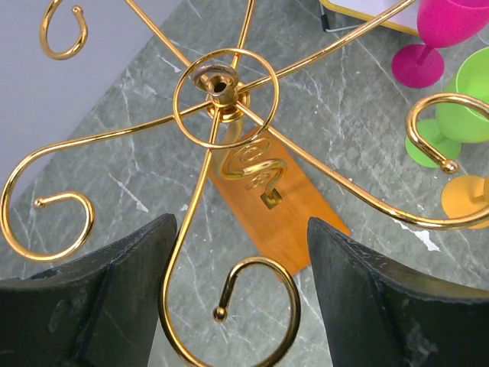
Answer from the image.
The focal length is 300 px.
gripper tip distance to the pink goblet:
34.1 cm
